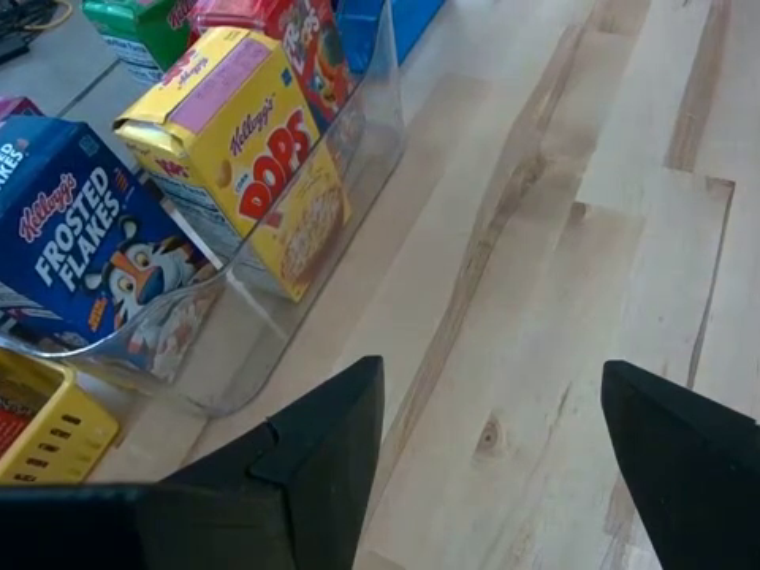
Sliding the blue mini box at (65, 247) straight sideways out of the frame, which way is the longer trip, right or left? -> right
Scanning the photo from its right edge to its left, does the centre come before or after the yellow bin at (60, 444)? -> before
